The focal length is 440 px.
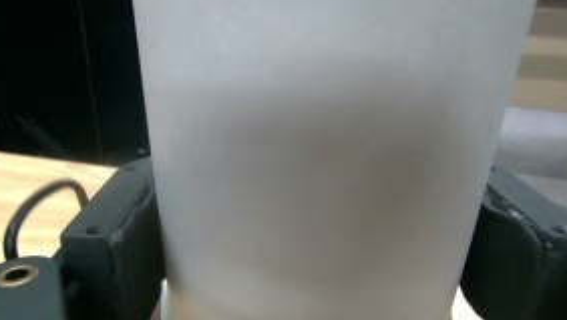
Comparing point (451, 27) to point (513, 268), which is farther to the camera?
point (513, 268)

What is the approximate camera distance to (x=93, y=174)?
1.656 ft

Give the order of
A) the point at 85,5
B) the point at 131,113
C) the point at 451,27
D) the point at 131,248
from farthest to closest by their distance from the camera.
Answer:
the point at 131,113 → the point at 85,5 → the point at 131,248 → the point at 451,27

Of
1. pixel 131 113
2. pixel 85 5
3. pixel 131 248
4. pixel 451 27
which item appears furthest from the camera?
pixel 131 113

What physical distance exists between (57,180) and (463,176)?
517mm

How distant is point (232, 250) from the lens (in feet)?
0.209

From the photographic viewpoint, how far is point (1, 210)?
44.7 centimetres

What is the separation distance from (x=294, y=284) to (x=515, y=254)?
0.038 meters

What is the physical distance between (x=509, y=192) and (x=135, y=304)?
69mm

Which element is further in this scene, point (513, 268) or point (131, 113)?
point (131, 113)

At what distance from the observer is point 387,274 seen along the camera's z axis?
0.064 meters

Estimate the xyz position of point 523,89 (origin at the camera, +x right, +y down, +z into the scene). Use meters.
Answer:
(0.769, -0.226, 1.417)

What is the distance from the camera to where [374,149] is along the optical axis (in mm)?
54

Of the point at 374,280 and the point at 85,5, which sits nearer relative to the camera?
the point at 374,280

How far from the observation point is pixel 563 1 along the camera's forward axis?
126.1 cm

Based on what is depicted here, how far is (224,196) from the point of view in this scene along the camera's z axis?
0.198ft

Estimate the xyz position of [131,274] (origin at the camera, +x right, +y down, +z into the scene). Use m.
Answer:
(-0.025, 0.019, 0.071)

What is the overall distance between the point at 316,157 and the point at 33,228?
17.80 inches

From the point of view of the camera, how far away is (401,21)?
4.7 cm

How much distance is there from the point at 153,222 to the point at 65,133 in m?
1.589

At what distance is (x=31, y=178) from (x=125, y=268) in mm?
505

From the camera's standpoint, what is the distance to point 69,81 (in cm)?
136.0

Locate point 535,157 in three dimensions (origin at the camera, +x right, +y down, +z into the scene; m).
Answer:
(1.030, -0.009, 1.808)
